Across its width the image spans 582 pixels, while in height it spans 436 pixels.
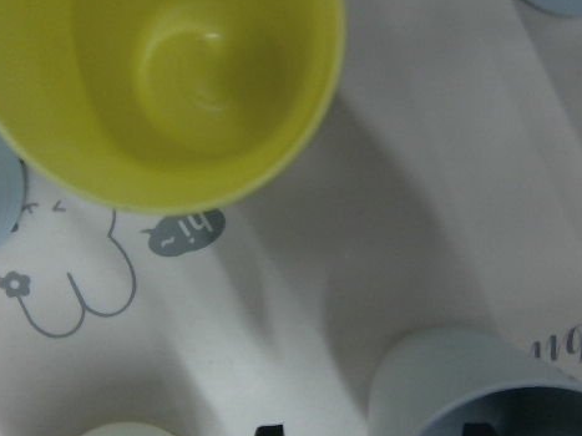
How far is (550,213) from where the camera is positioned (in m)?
0.205

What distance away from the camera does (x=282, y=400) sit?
213 mm

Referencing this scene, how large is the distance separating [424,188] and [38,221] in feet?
0.443

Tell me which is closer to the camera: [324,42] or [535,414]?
[324,42]

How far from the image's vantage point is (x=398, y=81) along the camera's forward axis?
0.655 feet

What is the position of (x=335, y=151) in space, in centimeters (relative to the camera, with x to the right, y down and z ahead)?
(1.6, -2.3, 20.3)

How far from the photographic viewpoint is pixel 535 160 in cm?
20.3

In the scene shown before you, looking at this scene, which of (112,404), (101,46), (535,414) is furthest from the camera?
(112,404)

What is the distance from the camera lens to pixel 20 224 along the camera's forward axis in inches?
8.10

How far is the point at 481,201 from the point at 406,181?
0.028 m

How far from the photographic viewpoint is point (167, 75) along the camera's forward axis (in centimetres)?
19.7

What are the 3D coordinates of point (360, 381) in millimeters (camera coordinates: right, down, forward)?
(26, 61, 212)

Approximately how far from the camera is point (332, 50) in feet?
0.395

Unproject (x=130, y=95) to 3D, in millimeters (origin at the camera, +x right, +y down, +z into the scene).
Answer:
(-51, -39, 190)

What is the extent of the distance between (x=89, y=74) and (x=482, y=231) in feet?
0.453

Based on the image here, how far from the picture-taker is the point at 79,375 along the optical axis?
0.211 meters

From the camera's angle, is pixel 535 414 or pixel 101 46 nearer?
pixel 101 46

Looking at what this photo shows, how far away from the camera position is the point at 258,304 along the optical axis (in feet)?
0.685

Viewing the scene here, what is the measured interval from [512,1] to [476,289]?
10.1 cm

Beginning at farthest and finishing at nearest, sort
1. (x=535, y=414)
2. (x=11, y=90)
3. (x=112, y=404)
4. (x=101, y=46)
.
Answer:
(x=112, y=404) → (x=535, y=414) → (x=101, y=46) → (x=11, y=90)

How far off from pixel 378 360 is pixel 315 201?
64 millimetres
